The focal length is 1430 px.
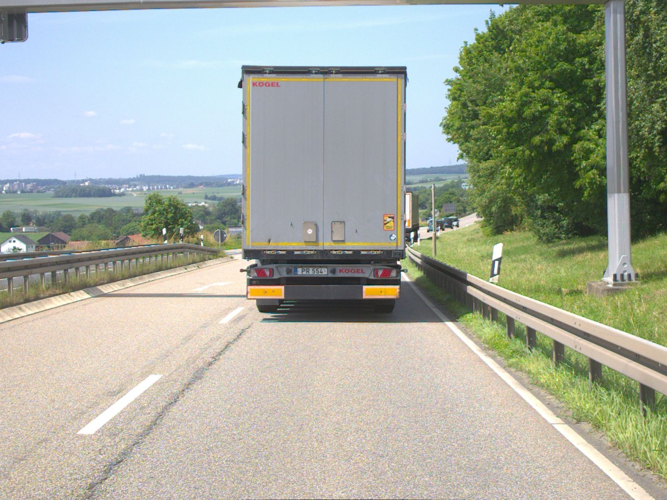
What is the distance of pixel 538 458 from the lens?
9.51m

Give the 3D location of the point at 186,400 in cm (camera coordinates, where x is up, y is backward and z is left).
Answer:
(-133, -1268, 130)

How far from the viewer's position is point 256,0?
1115 inches

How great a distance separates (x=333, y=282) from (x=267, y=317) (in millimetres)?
1367

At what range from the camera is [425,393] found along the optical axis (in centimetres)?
1322

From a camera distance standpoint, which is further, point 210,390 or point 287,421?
point 210,390

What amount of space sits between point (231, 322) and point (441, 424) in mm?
11439

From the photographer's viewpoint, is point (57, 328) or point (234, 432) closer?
point (234, 432)

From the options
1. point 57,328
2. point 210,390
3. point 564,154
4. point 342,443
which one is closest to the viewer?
point 342,443

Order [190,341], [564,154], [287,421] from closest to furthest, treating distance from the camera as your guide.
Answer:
[287,421] < [190,341] < [564,154]

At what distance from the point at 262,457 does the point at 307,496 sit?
4.58ft

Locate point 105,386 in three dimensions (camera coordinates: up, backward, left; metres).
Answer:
(-1.30, -13.73, 2.19)

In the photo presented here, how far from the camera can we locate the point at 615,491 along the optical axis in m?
8.38

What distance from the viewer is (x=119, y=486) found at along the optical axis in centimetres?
859

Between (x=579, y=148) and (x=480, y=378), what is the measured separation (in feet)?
104

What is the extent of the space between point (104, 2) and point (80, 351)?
1281cm

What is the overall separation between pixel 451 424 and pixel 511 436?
729 millimetres

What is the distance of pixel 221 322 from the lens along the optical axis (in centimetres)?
2253

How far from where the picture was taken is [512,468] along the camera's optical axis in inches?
362

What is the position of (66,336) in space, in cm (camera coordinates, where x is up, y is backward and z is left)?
(-120, -1981, 370)

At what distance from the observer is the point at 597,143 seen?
43.9m

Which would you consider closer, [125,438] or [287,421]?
[125,438]

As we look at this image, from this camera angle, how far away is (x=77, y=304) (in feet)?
89.9
